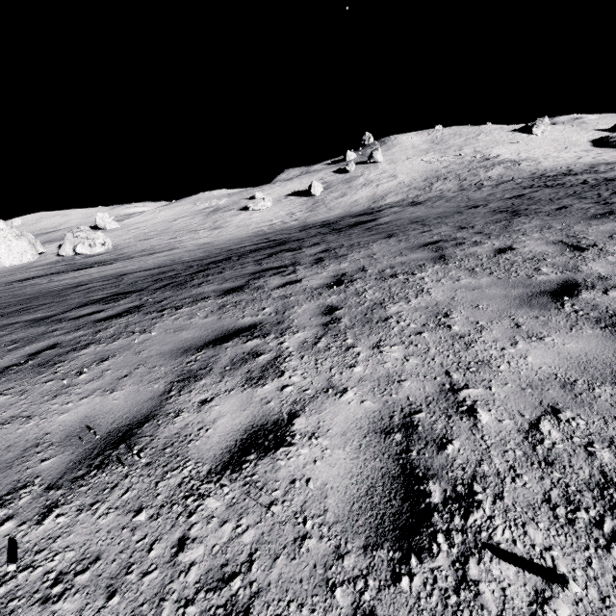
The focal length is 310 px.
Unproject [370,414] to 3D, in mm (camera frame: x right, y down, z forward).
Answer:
(459, 786, 2275)

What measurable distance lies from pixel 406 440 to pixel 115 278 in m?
13.5

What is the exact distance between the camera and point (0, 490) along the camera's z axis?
208 centimetres

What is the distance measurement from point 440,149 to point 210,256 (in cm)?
6187

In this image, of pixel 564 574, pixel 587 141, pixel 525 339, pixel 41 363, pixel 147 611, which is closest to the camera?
pixel 564 574

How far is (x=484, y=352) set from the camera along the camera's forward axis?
277 cm

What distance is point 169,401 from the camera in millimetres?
2752

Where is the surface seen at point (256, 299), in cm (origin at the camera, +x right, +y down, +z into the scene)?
(-88, -14, 529)

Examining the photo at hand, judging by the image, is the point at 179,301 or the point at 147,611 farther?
the point at 179,301

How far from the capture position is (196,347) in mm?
3707

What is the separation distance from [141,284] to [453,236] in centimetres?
891

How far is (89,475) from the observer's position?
2.09 m

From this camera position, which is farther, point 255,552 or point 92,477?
point 92,477

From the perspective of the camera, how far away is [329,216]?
36031 mm

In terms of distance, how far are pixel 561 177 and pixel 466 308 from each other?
1105 inches

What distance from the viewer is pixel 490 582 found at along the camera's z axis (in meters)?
1.28

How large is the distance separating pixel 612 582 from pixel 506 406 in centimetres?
102

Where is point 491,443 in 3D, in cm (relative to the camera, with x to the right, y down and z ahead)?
(113, 83, 190)

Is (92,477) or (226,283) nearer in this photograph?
(92,477)

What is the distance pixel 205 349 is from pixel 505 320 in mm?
3323

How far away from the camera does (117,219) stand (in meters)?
53.1

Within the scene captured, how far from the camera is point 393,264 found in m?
6.16

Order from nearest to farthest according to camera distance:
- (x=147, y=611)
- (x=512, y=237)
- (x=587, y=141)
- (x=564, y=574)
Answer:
(x=564, y=574) → (x=147, y=611) → (x=512, y=237) → (x=587, y=141)
